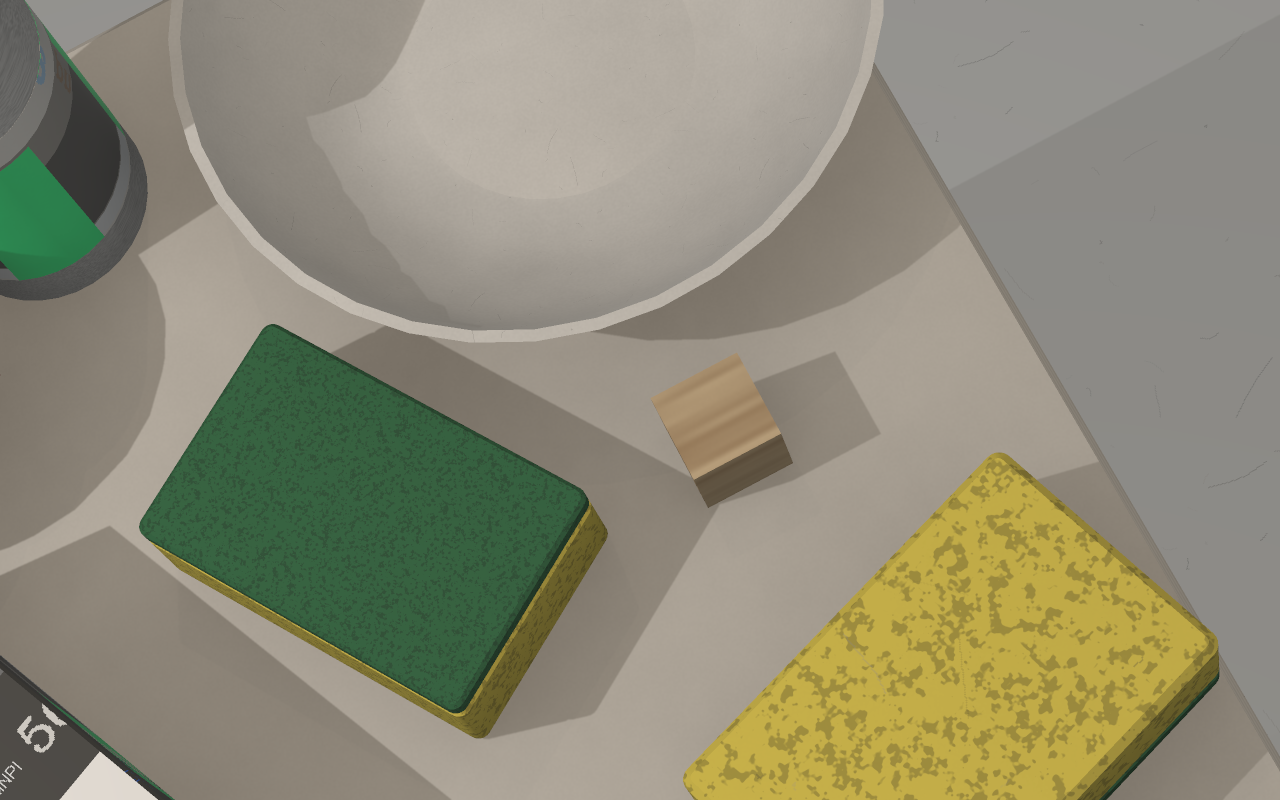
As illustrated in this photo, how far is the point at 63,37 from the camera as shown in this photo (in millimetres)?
1686

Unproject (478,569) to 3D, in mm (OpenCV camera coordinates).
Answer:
(-37, 39, 815)

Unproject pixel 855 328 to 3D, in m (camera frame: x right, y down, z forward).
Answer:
(0.052, -0.017, 0.853)

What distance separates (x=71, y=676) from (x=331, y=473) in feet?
0.29

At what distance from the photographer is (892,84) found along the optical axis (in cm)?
160.9

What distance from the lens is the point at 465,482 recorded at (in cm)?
82.2

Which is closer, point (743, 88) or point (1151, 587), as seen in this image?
point (1151, 587)

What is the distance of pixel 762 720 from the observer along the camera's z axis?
795mm

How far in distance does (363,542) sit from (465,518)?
0.080ft

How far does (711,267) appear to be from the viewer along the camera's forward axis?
81.8 cm

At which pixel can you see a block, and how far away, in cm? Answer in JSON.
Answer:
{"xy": [722, 430], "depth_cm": 82.6}

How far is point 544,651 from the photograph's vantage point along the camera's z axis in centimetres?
84.0

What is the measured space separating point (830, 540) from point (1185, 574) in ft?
2.31

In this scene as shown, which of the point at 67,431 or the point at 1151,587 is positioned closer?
the point at 1151,587

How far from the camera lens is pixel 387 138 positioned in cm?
88.4

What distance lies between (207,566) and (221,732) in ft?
0.15

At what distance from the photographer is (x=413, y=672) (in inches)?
31.87
